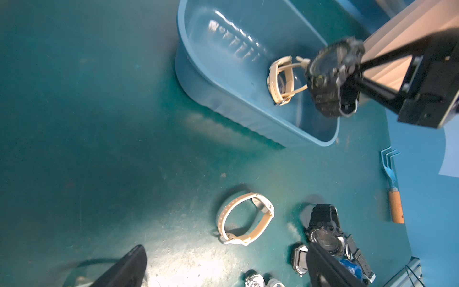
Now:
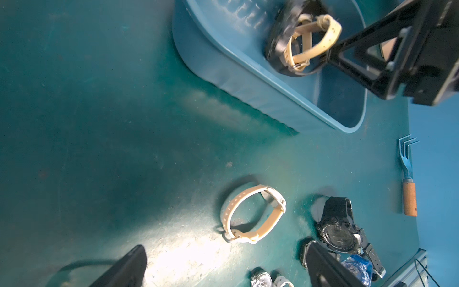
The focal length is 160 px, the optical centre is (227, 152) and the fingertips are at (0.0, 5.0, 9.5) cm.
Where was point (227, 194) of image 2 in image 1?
[222, 201]
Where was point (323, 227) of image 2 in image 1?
[311, 232]
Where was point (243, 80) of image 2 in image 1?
[232, 105]
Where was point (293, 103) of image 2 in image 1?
[275, 123]
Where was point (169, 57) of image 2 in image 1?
[172, 87]
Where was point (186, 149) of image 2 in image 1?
[186, 162]
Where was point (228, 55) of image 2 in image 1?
[218, 88]
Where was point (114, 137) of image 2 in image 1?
[126, 153]
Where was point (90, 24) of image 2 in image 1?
[111, 64]
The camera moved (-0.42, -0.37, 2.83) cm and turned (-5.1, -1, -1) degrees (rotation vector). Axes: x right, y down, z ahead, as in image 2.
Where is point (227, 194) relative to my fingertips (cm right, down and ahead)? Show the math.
In image 1: (222, 201)
Lens distortion: small
Without the rotation = (222, 201) rotated by (5.1, 1, 1) degrees = (224, 186)
Disparity in y = 186 - 194 = -8 px, too small to triangulate
Depth by eye ~ 17.5 cm
Right of the camera ~ 0.1 cm
Down from the camera ~ 4.3 cm
Offset = (right, down, depth) - fingertips = (0.1, 4.3, 17.5) - (0.0, 5.0, 9.5) = (0.1, -0.7, 8.0) cm
Is that point where the fingertips would close? no
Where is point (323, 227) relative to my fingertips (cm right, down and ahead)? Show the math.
In image 1: (311, 232)
Lens distortion: small
Without the rotation = (311, 232) rotated by (5.1, 1, 1) degrees = (310, 217)
Disparity in x = 310 - 323 = -13 px
Pixels from centre = 310 - 227 = 83 px
Depth = (focal length * move right - pixels from centre * move ahead) / disparity = (160 * (-0.42) - 83 * 2.83) / (-13) = (-67.2 - 234.89) / (-13) = -302.09 / (-13) = 23.2 cm
Right of the camera ~ 14.0 cm
Down from the camera ~ 10.2 cm
Offset = (right, down, depth) - fingertips = (14.0, 10.2, 23.2) - (0.0, 5.0, 9.5) = (14.0, 5.2, 13.7) cm
Is that point where the fingertips would close? no
